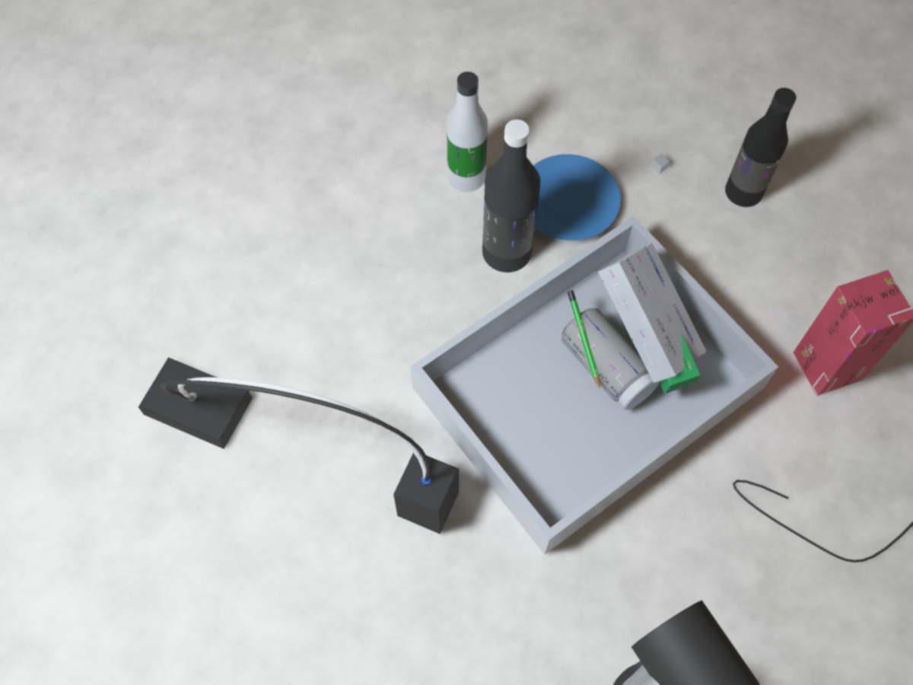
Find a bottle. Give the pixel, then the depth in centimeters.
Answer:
(761, 152), 151.9 centimeters

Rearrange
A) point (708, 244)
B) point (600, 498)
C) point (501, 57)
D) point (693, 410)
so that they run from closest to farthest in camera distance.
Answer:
1. point (600, 498)
2. point (693, 410)
3. point (708, 244)
4. point (501, 57)

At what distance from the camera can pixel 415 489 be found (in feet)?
4.40

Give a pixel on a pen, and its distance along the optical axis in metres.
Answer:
(583, 337), 1.469 metres

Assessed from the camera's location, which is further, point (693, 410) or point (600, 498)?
point (693, 410)

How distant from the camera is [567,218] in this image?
1.63m

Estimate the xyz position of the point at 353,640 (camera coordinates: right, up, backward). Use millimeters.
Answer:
(-132, -382, -1363)

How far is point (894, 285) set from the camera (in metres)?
1.35

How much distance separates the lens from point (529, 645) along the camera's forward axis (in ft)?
4.46

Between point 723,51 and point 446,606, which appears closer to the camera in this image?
point 446,606

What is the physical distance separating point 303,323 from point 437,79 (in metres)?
0.49

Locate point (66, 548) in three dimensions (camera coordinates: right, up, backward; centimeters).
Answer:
(-51.9, -27.4, -141.5)

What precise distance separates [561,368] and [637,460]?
0.558 feet

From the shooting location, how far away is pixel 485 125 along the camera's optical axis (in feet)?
5.03

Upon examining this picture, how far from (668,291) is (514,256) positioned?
233 mm

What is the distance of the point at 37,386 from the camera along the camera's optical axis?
4.973 feet

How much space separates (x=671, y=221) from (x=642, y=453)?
0.38 m

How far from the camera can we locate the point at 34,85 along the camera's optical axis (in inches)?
68.73

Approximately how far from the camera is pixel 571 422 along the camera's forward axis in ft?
4.88
